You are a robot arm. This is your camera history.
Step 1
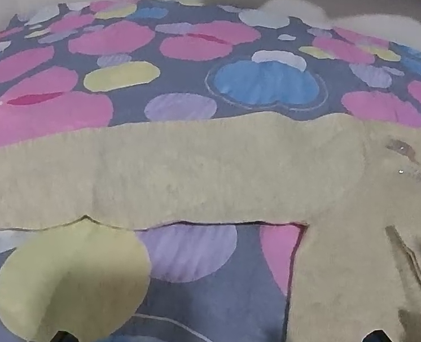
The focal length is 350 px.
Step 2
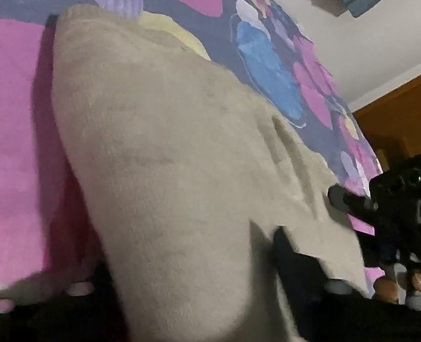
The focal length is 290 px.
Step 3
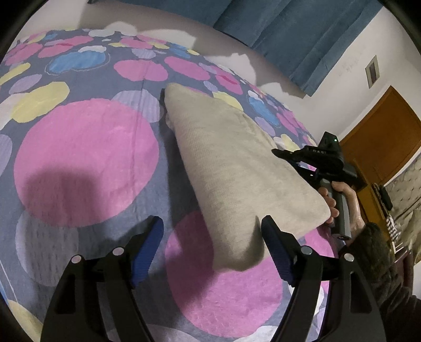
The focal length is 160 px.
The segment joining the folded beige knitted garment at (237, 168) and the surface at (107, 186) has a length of 10.2 cm.
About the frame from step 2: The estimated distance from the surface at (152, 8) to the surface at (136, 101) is 12.1 cm.
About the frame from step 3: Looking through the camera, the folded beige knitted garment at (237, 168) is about 12.8 cm away.
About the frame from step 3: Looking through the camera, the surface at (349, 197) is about 20.8 cm away.
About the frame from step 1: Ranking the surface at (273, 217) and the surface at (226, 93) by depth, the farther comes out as the surface at (226, 93).
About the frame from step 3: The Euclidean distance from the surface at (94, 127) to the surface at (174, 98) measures 10.6 cm.
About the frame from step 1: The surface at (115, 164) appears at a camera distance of 28.3 cm.
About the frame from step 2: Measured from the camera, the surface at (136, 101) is 10.6 cm away.
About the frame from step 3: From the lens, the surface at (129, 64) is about 24.5 cm away.
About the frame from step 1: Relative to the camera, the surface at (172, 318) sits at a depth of 17.4 cm.
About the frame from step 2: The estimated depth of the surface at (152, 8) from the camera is 18.2 cm.
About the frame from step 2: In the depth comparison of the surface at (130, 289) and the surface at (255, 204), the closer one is the surface at (130, 289).
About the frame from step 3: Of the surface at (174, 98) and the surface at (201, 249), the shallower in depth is the surface at (201, 249).
